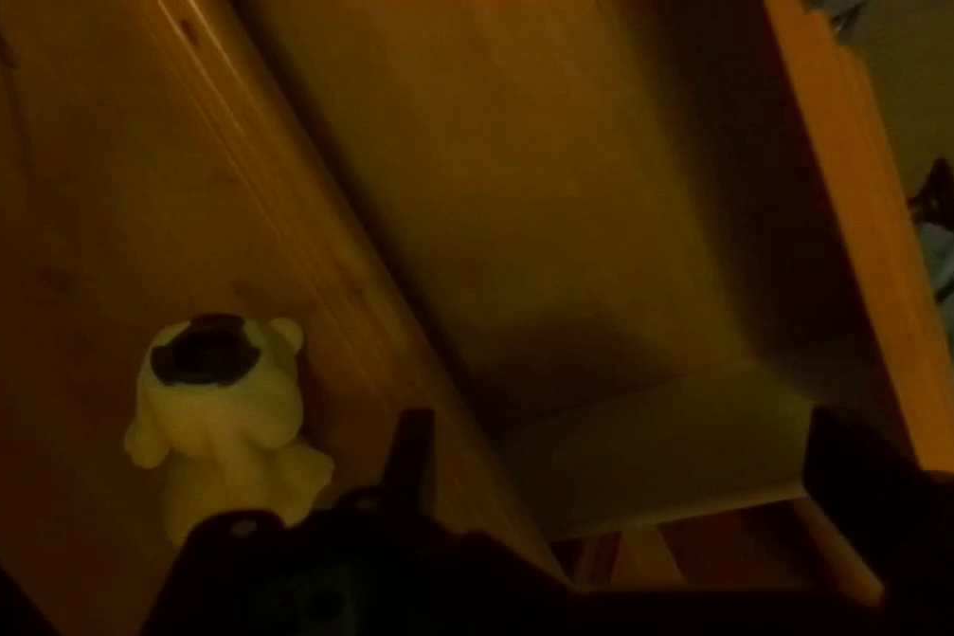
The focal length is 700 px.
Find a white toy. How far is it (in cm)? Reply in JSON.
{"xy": [219, 394], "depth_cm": 19.4}
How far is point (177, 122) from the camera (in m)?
0.208
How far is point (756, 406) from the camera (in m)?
0.327
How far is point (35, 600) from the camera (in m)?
0.387
